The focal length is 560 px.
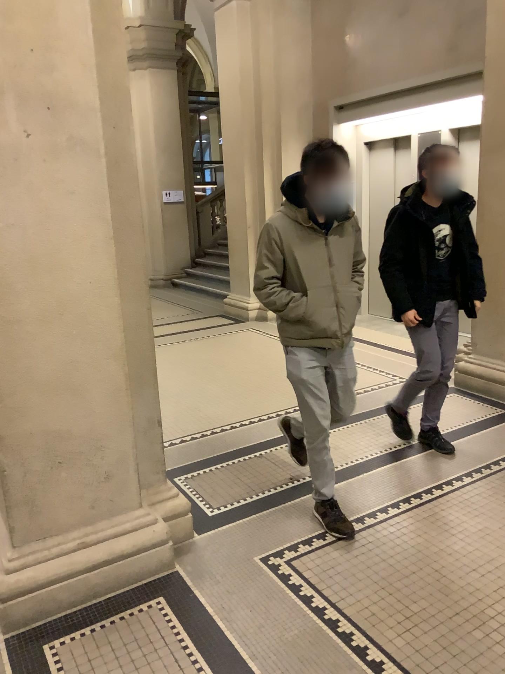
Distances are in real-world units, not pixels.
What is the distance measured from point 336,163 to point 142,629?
2.04m

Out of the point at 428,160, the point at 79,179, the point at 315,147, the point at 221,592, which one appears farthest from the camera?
the point at 428,160

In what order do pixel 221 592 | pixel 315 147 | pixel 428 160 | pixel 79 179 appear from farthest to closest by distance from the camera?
pixel 428 160
pixel 315 147
pixel 221 592
pixel 79 179

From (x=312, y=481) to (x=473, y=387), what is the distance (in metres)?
2.26

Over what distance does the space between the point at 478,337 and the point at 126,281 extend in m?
3.12

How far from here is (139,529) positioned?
244 centimetres

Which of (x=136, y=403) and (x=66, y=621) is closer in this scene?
(x=66, y=621)

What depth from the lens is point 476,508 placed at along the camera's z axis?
9.31ft

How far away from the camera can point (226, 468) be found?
3398mm

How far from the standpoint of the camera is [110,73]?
2113 mm

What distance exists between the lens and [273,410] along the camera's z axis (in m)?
4.34

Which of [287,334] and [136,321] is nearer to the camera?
[136,321]

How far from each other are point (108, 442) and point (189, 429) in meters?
1.65

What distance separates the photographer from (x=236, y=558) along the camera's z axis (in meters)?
2.54

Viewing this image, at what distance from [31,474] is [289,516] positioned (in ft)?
4.28

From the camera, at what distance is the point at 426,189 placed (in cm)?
320

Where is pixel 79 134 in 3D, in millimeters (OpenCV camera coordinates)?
(-641, -725, 2076)

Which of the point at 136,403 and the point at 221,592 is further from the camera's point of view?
the point at 136,403

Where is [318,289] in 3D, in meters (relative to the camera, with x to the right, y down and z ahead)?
(0.31, -0.18, 2.55)

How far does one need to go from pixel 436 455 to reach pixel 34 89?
2.90m

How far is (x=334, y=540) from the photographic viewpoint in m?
2.61

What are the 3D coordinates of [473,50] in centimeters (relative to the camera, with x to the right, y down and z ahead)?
(170, -214, 428)

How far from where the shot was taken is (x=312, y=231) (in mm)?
2545
